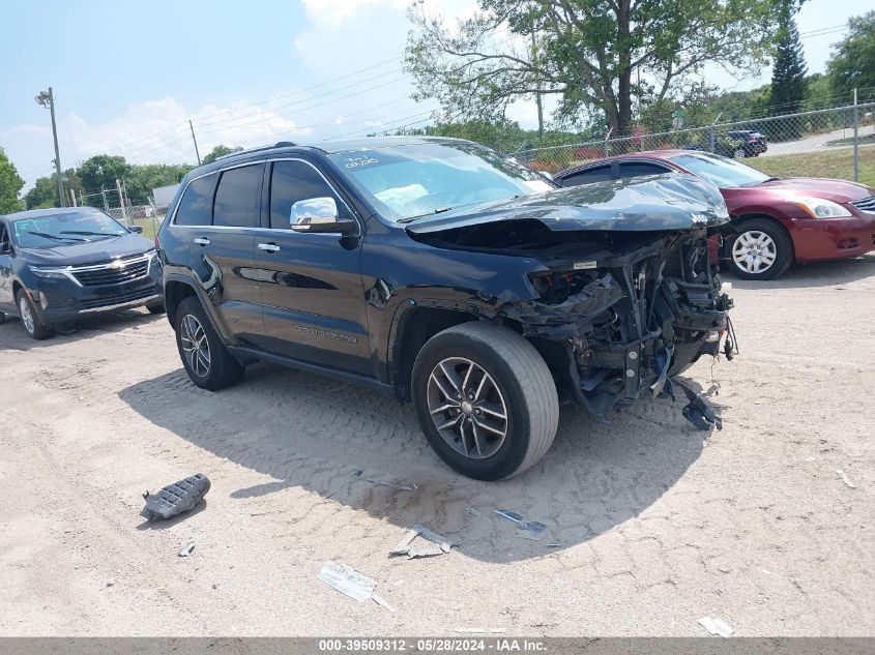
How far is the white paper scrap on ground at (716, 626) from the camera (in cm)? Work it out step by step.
Edge pixels: (703, 617), (729, 637)
True span ≈ 12.2 cm
Span in the image = sqrt((729 - 703)^2 + (637 - 617)^2) = 33 px
Focal length ≈ 700 px
Depth = focal length * true span / span in the image = 700 * 12.2 / 33 = 258.8 cm
